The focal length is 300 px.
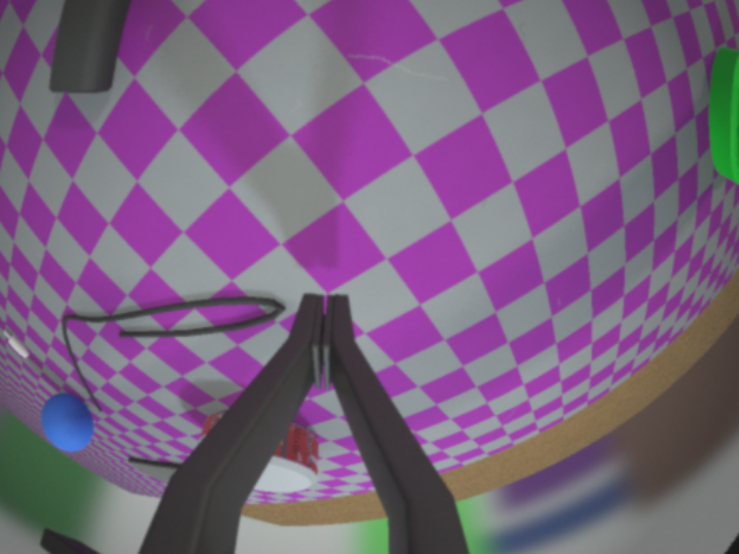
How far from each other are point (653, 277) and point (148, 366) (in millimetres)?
327

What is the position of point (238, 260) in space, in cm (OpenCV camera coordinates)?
(-5.0, -0.6, 10.6)

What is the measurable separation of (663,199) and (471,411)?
0.589ft

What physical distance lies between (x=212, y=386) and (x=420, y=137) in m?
0.168

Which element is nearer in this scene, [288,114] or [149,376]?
[288,114]

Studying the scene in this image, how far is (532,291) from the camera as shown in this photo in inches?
5.02

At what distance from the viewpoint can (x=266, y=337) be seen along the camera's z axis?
13.0 centimetres

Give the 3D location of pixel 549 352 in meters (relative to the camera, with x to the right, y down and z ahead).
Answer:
(0.111, 0.047, 0.158)

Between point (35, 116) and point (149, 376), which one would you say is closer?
point (35, 116)

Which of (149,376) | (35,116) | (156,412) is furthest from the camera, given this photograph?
(156,412)

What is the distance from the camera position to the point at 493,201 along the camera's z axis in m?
0.101

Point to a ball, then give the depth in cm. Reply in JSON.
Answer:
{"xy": [67, 422], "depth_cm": 14.0}

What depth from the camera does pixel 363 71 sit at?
0.073 meters

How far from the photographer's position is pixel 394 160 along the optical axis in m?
0.090

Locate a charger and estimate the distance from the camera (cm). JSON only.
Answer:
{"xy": [105, 39], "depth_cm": 4.3}

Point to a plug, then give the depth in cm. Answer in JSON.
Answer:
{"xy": [17, 344], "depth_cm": 12.4}

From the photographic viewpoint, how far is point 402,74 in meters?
0.075

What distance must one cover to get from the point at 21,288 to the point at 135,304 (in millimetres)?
120

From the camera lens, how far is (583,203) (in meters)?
0.103

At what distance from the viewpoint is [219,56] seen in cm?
6.4
